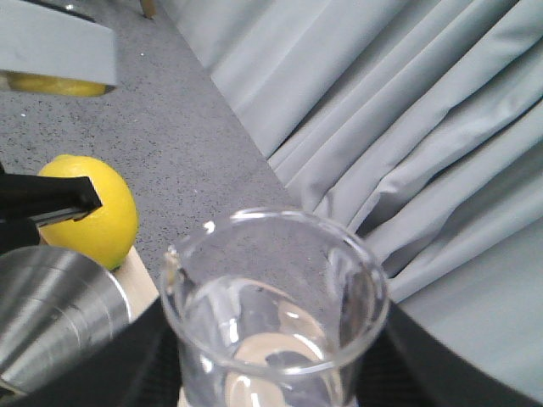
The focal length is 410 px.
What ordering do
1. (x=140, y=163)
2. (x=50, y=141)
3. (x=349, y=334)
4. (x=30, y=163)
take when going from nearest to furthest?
(x=349, y=334) < (x=30, y=163) < (x=50, y=141) < (x=140, y=163)

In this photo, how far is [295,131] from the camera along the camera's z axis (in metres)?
0.666

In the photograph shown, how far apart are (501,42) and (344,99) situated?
196mm

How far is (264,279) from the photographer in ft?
0.388

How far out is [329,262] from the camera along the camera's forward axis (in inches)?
4.43

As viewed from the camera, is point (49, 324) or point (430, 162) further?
point (430, 162)

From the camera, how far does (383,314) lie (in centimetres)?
9.0

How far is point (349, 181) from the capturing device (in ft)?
1.938

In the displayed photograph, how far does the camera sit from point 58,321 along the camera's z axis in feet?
0.428

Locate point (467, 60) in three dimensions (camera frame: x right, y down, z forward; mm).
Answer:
(223, -155, 486)

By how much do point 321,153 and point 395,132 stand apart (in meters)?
0.111

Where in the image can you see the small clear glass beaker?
[276,314]

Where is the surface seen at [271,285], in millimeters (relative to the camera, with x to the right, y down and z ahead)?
(-1, 26, 119)

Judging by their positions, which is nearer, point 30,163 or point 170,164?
point 30,163

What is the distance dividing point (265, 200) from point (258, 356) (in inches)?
18.19

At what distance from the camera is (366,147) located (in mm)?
590

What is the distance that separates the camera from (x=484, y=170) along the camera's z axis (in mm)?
481
